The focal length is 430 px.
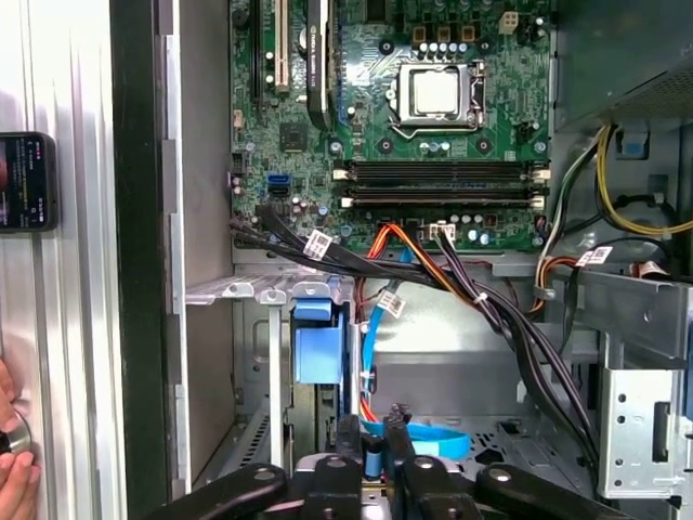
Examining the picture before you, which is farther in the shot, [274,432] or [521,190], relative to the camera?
[521,190]

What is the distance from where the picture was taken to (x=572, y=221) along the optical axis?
339mm

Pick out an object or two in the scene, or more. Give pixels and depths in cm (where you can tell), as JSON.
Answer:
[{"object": "dark phone", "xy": [27, 182], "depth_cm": 34.2}, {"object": "flat light-blue data cable", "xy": [435, 442]}]

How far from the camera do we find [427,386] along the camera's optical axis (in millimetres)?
359

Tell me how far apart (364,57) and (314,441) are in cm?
27.4

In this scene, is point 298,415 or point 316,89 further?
point 316,89

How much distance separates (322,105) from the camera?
264mm

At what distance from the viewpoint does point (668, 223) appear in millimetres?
335

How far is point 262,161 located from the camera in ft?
1.088

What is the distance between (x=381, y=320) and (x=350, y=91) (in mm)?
183

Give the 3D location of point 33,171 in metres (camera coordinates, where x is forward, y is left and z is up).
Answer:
(0.342, 0.253, 0.075)

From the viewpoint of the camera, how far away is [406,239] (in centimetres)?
29.2

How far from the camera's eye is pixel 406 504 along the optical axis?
99 mm

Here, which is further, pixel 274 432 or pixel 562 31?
pixel 562 31

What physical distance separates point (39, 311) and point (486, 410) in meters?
0.390

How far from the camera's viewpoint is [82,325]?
0.363 meters

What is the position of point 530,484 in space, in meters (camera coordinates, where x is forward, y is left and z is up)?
(0.103, -0.044, -0.053)

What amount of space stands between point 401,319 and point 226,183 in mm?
176
